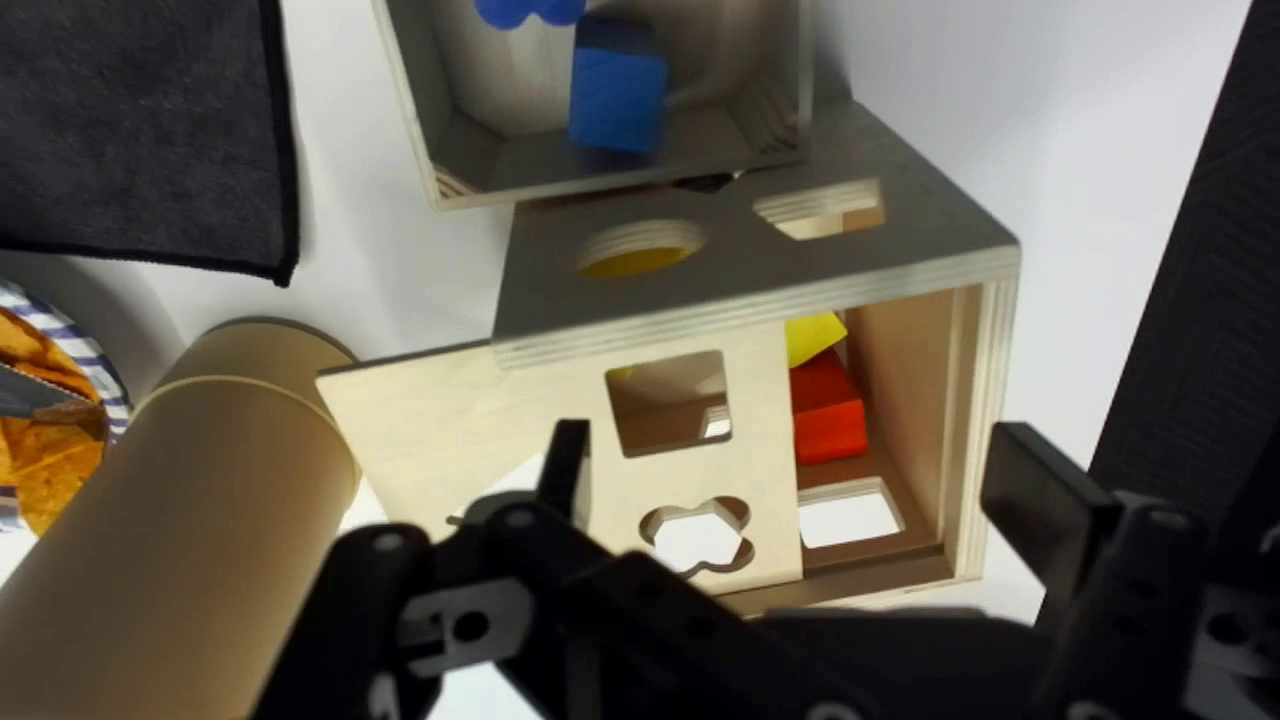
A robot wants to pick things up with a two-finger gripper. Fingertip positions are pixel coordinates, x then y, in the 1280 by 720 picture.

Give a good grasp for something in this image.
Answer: [[668, 207], [766, 389]]

